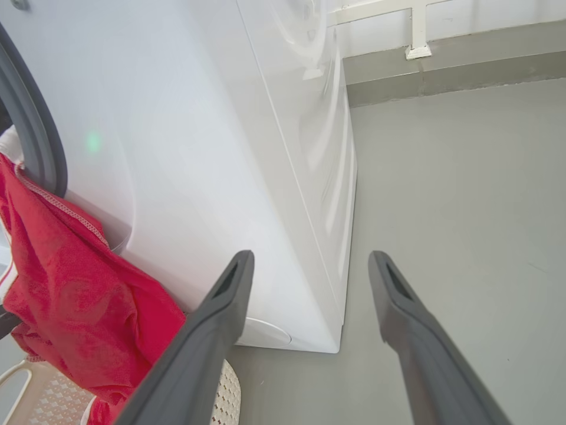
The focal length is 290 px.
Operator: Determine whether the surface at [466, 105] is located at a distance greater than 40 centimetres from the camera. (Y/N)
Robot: Y.
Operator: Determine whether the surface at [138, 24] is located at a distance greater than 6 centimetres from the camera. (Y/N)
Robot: Y.
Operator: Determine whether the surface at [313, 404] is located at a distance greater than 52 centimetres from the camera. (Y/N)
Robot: N.
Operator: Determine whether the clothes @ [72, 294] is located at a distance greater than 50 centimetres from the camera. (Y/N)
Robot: N.
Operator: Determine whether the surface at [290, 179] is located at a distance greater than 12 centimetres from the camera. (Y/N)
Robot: Y.
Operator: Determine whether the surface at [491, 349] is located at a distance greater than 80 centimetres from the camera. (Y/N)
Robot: N.
